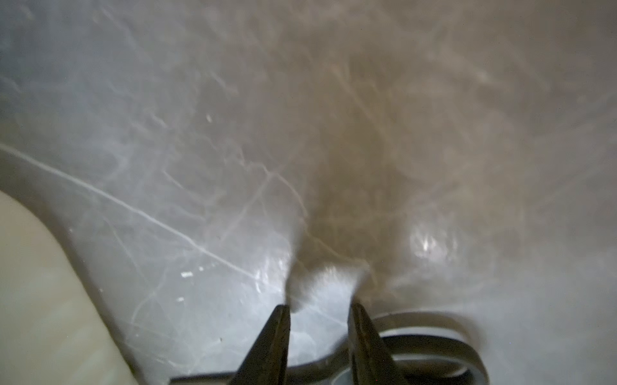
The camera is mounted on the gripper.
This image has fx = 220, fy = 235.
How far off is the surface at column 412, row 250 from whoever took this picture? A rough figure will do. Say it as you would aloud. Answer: Eight centimetres
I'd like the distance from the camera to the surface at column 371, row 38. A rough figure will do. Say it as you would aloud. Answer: Six centimetres
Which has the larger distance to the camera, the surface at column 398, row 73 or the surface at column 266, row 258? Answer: The surface at column 266, row 258
